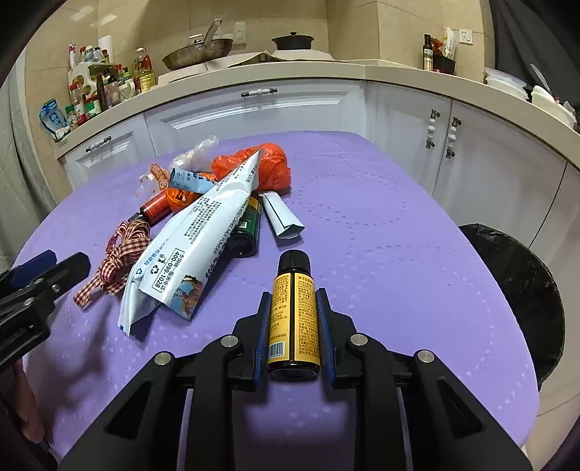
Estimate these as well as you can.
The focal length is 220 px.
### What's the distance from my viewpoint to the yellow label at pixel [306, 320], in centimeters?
9.8

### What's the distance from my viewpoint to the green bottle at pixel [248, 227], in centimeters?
15.4

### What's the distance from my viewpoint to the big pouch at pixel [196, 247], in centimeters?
12.3

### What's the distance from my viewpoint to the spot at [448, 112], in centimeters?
40.1

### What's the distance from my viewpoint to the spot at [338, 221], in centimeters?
18.4

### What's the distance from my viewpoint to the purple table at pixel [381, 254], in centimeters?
15.4

